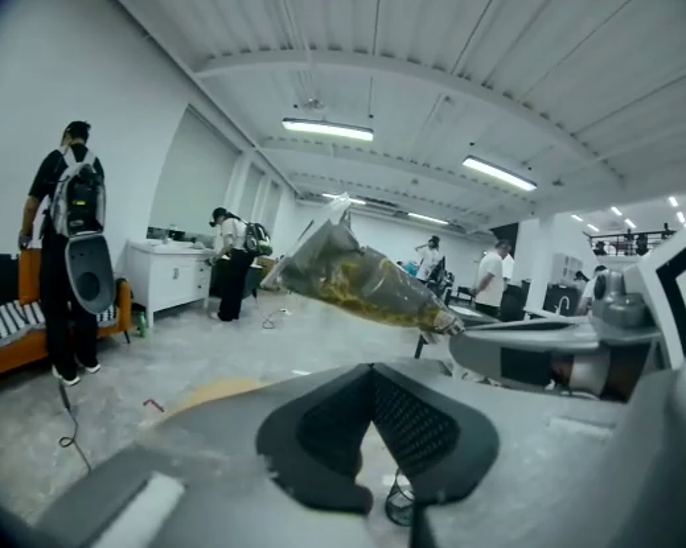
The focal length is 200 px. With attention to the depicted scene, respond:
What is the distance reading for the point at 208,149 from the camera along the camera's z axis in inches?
93.64

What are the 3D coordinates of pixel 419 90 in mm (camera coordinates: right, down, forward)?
(714, -1831, 1445)

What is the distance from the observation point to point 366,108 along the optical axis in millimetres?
1947

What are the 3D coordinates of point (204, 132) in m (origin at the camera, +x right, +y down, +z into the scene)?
(-1.995, -1.926, 2.172)

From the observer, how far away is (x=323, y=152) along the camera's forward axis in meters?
3.078

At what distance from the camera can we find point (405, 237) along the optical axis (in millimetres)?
4600

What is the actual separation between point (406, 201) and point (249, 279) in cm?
378.1

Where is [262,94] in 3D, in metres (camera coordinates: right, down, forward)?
(-1.083, -2.236, 1.931)

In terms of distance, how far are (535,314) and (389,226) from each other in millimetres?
3510

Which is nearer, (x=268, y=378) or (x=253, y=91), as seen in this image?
(x=268, y=378)

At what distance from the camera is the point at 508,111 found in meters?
1.085

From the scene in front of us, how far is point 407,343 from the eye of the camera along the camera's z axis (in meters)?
2.590

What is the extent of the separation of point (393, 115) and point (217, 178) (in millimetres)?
2784

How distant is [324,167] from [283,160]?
3.061ft

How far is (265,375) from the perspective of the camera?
146.3 centimetres

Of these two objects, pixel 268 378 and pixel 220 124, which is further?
pixel 220 124

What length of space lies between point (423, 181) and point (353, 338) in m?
3.239

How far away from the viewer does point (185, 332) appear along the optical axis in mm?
1741

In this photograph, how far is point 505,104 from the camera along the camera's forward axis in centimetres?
107.8

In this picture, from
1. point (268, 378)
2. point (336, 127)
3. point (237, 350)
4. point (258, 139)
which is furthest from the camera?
point (258, 139)

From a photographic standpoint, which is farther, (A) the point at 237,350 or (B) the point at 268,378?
(A) the point at 237,350

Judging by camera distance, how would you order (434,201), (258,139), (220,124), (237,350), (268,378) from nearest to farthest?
(268,378)
(237,350)
(220,124)
(258,139)
(434,201)

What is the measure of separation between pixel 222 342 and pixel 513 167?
421.1 centimetres
